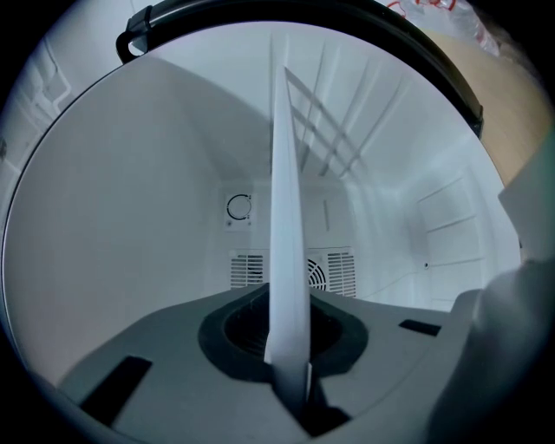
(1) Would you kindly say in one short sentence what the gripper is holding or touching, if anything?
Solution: The gripper appears to be holding a thin white panel.
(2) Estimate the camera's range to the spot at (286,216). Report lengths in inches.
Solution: 2.9 inches
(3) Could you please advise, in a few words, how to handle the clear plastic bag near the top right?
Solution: Grasp it gently to avoid tearing.
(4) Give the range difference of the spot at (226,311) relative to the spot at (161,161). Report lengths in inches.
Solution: -2.2 inches
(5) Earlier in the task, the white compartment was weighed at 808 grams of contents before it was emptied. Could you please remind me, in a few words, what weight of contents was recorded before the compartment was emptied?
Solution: 808 grams
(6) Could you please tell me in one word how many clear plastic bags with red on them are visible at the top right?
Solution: One
